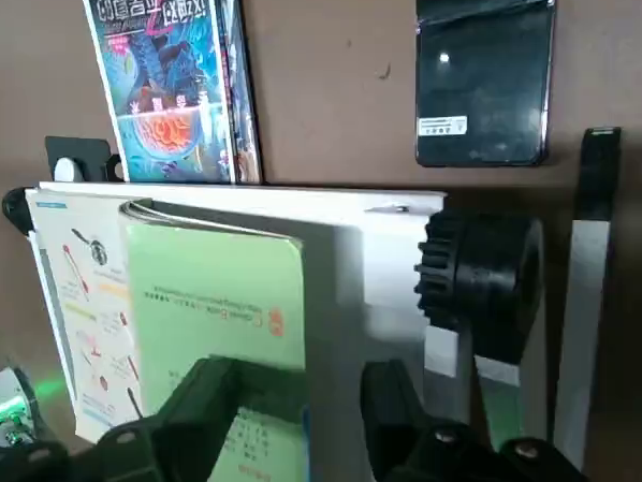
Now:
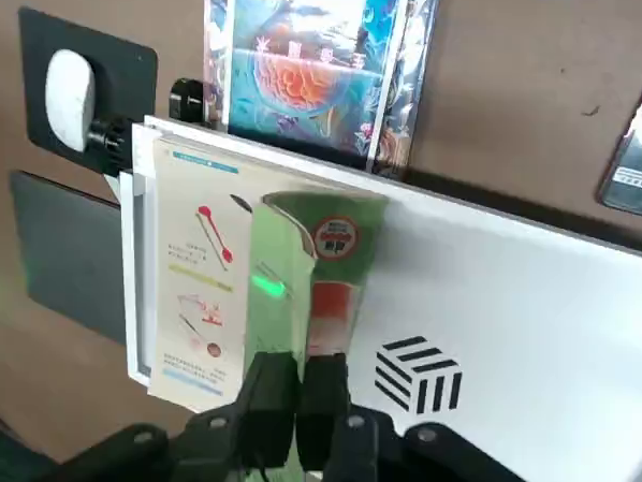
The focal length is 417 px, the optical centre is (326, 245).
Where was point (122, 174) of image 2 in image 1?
[30, 233]
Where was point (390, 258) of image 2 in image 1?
hidden
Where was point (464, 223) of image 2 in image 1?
[197, 205]
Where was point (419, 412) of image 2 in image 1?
hidden
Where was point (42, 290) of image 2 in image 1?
hidden
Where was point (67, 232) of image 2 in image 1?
hidden
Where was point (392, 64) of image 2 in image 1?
[224, 91]
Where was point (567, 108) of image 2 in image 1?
[365, 78]
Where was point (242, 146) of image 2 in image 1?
[79, 186]
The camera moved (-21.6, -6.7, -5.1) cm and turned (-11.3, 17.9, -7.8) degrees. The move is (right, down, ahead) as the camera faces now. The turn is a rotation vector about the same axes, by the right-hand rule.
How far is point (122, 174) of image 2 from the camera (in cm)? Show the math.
Same point in image 1: (30, 233)
Lens distortion: small
Without the rotation = (30, 233) rotated by (11.3, -17.9, 7.8) degrees = (-241, 59)
Disparity in x = -241 - 122 = -363 px
Pixels from centre = -241 - 326 = -567 px
Depth = (focal length * move right - pixels from centre * move ahead) / disparity = (417 * (-21.6) - (-567) * (-5.1)) / (-363) = (-9007.2 - 2891.7) / (-363) = -11898.9 / (-363) = 32.8 cm
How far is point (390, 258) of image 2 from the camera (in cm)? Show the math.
Same point in image 1: hidden, so can't triangulate
Depth by eye ~ 27.1 cm
